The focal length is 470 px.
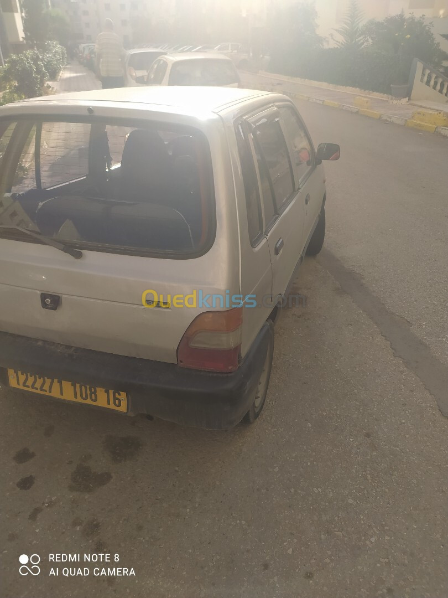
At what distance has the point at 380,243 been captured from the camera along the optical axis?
5.37m

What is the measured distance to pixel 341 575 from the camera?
196 centimetres

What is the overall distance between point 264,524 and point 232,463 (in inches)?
15.6

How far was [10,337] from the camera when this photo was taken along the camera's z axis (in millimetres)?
2369

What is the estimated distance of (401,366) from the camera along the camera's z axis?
130 inches

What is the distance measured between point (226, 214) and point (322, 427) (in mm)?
1461

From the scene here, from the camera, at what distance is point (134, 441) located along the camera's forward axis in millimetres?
2613

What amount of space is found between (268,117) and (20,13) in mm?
42170

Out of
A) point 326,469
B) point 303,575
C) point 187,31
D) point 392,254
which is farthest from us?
point 187,31

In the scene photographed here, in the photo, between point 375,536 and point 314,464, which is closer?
point 375,536

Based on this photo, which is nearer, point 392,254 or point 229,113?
point 229,113

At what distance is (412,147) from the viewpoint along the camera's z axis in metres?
10.2

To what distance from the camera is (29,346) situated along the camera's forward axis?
7.60 ft

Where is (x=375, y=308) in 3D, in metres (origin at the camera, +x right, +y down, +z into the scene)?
(1.32, 0.08, 4.05)

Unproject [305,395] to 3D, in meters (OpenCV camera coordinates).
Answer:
(0.53, 0.62, 3.01)

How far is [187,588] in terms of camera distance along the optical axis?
6.22 feet

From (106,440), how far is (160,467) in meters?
0.37

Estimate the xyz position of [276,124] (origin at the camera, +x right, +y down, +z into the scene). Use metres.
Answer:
(0.34, -1.13, 3.01)

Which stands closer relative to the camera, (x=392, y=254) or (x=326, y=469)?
(x=326, y=469)

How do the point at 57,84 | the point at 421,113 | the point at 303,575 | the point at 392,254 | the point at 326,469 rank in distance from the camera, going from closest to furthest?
1. the point at 303,575
2. the point at 326,469
3. the point at 392,254
4. the point at 421,113
5. the point at 57,84

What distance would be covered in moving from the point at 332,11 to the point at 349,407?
32.5 meters

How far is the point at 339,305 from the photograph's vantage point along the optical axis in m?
4.10

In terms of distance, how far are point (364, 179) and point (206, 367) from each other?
6662 mm
